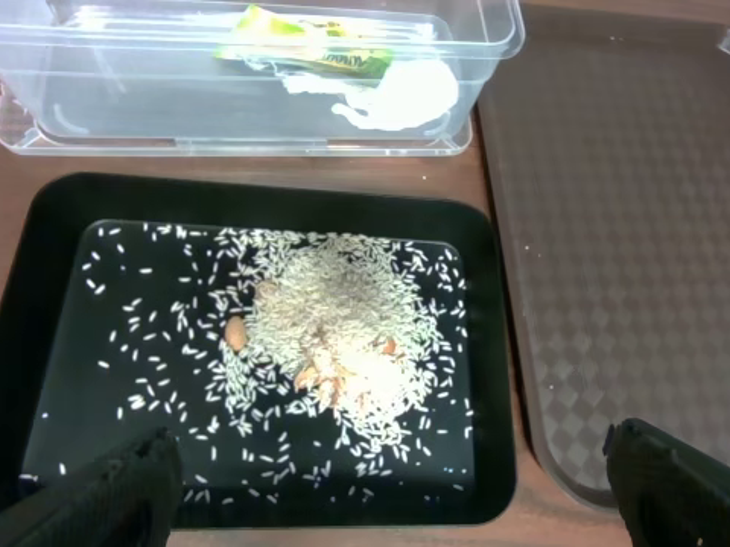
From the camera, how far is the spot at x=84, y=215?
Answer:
31.3 centimetres.
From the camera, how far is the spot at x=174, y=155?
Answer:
34.4 centimetres.
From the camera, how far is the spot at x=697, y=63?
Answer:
44.4 centimetres.
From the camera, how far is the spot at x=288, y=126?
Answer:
33.9 centimetres.
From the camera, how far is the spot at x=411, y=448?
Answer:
28.9 centimetres.
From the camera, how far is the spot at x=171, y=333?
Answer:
29.9 centimetres.
